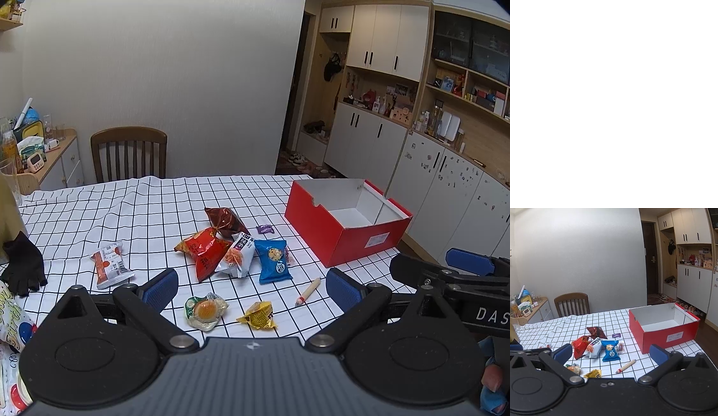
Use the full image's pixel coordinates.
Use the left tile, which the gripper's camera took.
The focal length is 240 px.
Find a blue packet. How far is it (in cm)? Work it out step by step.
Position in the image: (272, 260)
Endpoints: (270, 239), (275, 282)
Span in the image = sqrt((275 - 270)^2 + (282 - 239)^2) = 43 px
Real span: about 8.0 cm
Depth = focal length * real span / span in the image = 240 * 8.0 / 43 = 44.7 cm
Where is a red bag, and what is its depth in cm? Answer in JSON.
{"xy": [204, 250], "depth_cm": 40.3}
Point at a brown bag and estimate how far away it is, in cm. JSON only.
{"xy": [225, 218], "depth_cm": 50.4}
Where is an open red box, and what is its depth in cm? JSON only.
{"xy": [343, 232], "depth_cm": 42.3}
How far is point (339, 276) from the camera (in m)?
0.122
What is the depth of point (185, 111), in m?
1.159
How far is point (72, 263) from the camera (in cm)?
36.4
